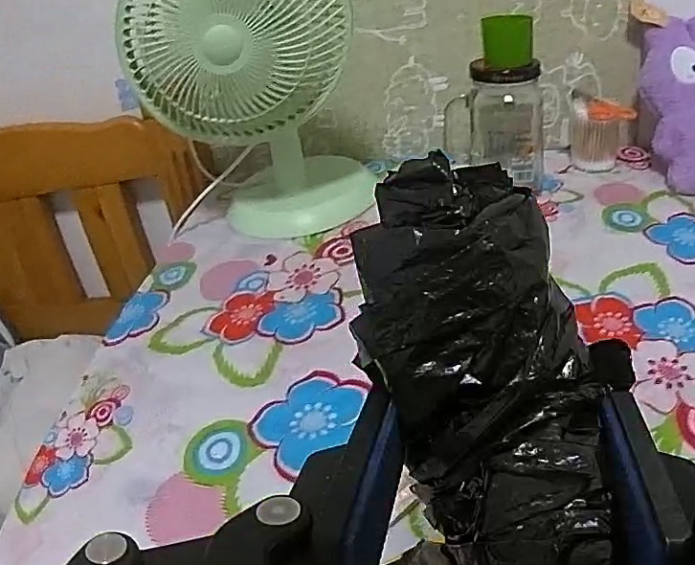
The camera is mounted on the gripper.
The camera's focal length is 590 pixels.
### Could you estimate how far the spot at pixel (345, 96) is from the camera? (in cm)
69.9

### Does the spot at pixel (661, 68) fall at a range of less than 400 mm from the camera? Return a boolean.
False

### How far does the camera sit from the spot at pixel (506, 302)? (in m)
0.101

